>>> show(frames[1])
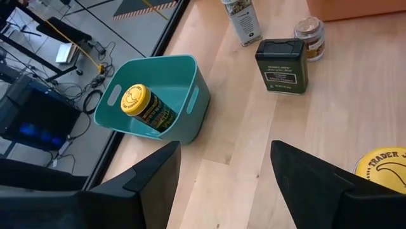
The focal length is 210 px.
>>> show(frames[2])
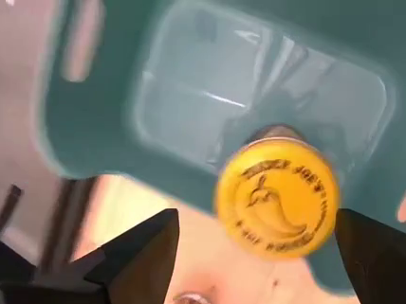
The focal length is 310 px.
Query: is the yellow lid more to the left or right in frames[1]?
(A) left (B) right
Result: A
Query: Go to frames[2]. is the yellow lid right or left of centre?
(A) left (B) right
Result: B
